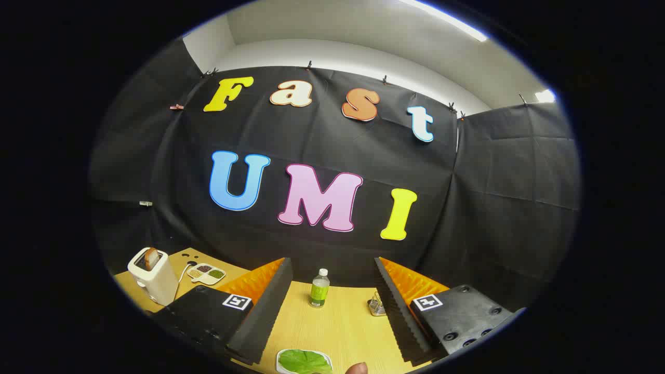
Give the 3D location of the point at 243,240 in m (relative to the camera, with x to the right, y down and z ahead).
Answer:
(-0.480, 0.273, 0.739)

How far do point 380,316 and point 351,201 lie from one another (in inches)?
23.91

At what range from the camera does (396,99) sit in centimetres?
80.9

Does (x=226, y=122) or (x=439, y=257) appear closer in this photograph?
(x=226, y=122)

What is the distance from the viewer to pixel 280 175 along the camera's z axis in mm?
756

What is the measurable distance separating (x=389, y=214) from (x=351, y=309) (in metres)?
0.547

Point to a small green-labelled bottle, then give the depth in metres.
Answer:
[319, 288], 0.510 metres

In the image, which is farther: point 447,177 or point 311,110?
point 447,177

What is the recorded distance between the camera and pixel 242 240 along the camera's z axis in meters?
0.739

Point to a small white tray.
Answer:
(281, 358)

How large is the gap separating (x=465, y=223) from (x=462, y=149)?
52.3 cm

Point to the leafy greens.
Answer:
[305, 362]

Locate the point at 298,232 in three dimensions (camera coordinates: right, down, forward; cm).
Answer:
(-18.5, 20.9, 77.1)

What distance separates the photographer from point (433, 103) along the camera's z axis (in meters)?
0.837

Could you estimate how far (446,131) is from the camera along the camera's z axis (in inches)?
33.48

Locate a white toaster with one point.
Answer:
[152, 275]

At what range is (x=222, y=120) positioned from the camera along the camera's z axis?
2.309 feet

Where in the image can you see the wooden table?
(343,322)

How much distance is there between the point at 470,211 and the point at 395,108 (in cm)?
79.4

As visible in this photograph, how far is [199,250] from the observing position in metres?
0.712

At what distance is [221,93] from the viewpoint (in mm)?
681
